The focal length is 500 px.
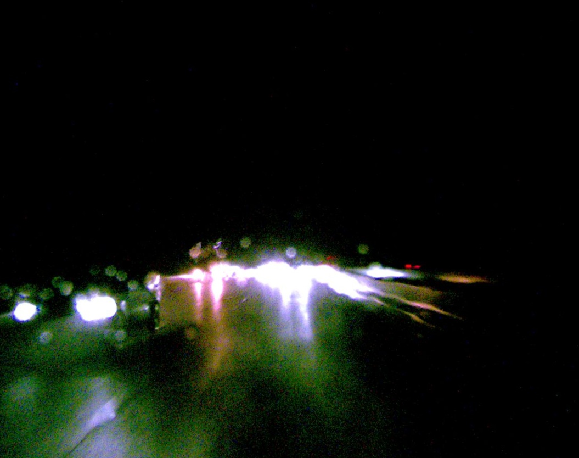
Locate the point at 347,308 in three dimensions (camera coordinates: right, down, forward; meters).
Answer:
(1.98, 2.72, 16.96)

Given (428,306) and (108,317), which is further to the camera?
(428,306)

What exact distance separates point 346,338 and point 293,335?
1.40m

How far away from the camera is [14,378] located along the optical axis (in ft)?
25.1

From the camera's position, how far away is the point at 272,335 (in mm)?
10977

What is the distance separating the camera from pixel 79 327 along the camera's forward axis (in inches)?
334

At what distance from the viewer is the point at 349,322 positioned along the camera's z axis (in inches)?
518

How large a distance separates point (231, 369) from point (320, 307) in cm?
1003

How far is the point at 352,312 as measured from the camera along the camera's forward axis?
15657mm

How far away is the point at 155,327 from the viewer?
37.1ft

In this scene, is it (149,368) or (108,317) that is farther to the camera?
(108,317)

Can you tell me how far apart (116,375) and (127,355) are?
5.43 ft

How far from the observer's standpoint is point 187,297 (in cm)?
2457

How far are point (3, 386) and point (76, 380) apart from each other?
1002mm

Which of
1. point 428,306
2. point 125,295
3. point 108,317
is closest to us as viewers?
point 108,317

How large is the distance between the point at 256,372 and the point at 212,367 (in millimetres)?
803

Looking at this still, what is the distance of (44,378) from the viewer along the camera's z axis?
771 cm

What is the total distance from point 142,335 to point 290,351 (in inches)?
165

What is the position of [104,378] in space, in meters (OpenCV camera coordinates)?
(-2.81, 2.25, 7.37)

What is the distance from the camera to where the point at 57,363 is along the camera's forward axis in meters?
8.30

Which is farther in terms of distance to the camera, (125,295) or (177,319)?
(177,319)

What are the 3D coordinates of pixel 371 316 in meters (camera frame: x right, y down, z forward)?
(2.41, 2.55, 14.61)

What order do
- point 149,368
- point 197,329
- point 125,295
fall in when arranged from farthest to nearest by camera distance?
1. point 197,329
2. point 125,295
3. point 149,368
